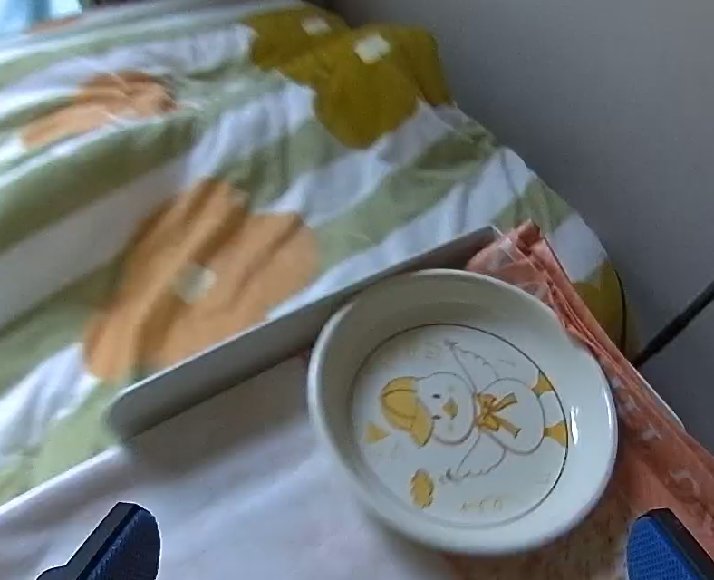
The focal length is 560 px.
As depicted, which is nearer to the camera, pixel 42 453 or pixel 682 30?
pixel 42 453

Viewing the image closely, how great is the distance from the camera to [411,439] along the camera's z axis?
0.973ft

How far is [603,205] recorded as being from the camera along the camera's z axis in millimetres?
838

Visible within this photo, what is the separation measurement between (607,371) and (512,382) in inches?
2.33

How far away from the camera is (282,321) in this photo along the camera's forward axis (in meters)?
0.28

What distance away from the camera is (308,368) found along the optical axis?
1.015ft

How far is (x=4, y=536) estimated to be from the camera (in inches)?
8.58

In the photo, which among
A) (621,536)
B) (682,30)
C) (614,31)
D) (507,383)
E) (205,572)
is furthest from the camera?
(614,31)

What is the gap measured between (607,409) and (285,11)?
94.7cm

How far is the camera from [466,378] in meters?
0.33

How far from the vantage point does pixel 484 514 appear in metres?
0.27

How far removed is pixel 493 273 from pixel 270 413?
158 millimetres

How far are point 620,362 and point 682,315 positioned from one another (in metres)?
0.40

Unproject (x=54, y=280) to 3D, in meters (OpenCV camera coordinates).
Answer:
(-0.315, -0.017, 0.524)

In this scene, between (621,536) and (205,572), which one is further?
(621,536)

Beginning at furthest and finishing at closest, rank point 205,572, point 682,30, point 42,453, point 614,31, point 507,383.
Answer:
point 614,31 → point 682,30 → point 42,453 → point 507,383 → point 205,572

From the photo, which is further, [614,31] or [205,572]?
[614,31]

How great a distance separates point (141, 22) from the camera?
89.2 cm

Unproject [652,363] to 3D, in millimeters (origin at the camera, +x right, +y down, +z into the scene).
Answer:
(506, 118, 860)

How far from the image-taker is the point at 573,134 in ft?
2.76

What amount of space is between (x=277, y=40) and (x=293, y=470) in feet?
2.65

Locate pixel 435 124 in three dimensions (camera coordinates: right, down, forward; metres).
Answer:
(0.100, -0.220, 0.715)

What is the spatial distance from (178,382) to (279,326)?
0.195 feet
